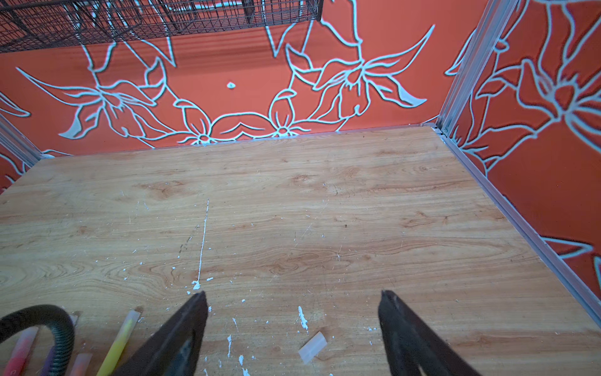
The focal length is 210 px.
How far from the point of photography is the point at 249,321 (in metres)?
0.30

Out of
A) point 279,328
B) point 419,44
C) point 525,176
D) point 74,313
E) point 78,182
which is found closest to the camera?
point 279,328

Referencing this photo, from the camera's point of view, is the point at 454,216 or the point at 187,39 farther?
the point at 187,39

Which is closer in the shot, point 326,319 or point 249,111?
point 326,319

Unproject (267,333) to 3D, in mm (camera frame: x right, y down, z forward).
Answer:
(-37, 192, 288)

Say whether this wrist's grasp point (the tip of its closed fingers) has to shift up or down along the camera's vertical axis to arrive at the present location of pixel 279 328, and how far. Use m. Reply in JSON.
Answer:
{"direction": "down", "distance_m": 0.136}

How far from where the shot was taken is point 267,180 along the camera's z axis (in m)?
0.49

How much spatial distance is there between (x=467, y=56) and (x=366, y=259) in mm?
516

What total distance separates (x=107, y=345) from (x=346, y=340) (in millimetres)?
328

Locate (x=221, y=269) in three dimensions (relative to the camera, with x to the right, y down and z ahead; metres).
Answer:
(-0.123, 0.135, 0.354)

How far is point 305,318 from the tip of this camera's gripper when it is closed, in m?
0.24

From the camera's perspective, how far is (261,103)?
1.838 ft

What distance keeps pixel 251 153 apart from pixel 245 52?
219 millimetres

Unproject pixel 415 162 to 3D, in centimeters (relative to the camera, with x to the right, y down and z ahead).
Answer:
(28.2, -4.5, 48.9)

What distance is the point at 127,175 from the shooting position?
1.761 feet

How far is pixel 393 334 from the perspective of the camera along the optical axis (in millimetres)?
89

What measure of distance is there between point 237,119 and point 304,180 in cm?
26.5

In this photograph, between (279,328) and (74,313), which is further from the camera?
(74,313)

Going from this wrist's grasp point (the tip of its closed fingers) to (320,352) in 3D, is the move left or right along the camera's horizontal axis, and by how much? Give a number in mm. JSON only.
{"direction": "right", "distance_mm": 33}

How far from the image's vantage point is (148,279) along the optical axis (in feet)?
1.15

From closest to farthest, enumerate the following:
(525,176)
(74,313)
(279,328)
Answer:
1. (279,328)
2. (74,313)
3. (525,176)

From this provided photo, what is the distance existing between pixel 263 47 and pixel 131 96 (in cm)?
35.9

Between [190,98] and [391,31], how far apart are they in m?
0.50

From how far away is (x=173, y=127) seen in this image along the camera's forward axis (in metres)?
0.60

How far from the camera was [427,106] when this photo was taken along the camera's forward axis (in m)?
0.59

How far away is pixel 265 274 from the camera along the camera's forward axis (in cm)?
34.2

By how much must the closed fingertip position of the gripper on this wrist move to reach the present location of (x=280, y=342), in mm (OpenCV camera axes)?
(-18, 147, 185)
